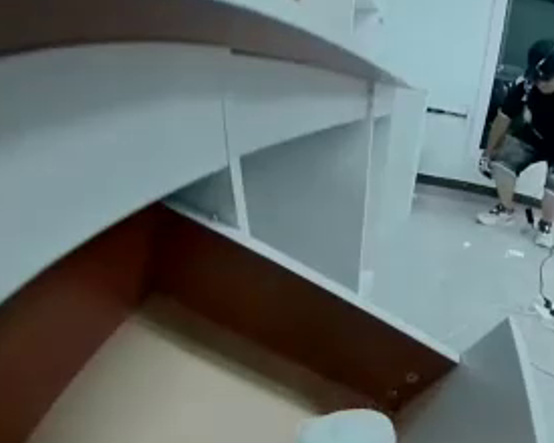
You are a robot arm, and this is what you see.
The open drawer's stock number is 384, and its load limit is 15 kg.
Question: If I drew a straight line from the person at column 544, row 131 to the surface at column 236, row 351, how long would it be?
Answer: Roughly 199 centimetres.

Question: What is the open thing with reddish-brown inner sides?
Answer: A drawer.

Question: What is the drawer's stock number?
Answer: 384

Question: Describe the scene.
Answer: An open drawer with reddish-brown inner sides and a pale base fills the foreground, with a rounded white object at the bottom edge of the view. Behind it are white cabinet panels with an open compartment. On the right, a person in dark clothing and a cap sits in the background above a light, shiny floor.

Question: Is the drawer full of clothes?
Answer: No, it isn't.

